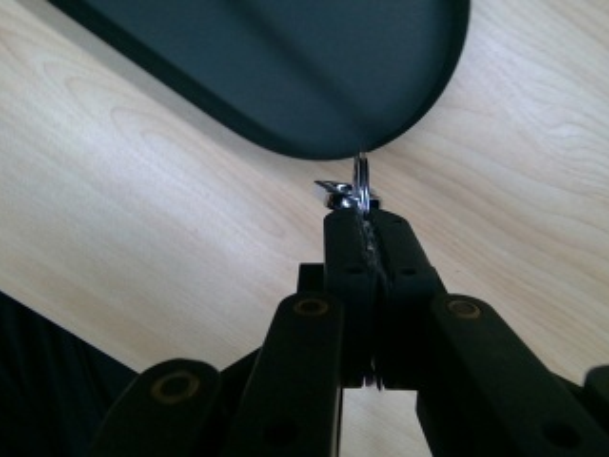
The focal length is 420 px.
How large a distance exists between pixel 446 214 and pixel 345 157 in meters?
0.074

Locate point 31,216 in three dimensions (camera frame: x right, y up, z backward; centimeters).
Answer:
(-16.9, 0.8, -26.5)

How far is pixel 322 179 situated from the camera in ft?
0.834

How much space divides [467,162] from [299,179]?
10.4 centimetres

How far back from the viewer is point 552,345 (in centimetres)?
27.1

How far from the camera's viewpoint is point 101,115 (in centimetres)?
25.1

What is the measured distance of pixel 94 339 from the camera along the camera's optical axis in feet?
0.918

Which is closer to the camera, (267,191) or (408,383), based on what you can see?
(408,383)

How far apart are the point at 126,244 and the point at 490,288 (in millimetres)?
235

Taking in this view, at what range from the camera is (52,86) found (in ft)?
0.817

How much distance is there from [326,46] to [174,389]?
0.221 meters

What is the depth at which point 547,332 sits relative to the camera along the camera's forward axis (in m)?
0.270

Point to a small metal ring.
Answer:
(360, 187)

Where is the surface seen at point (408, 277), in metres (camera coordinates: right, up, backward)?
(0.020, -0.010, -0.080)

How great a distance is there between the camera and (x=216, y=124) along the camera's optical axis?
0.820 feet

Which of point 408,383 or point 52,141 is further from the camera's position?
point 52,141

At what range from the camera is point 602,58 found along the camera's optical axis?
0.234 m

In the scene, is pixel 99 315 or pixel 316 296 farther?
pixel 99 315
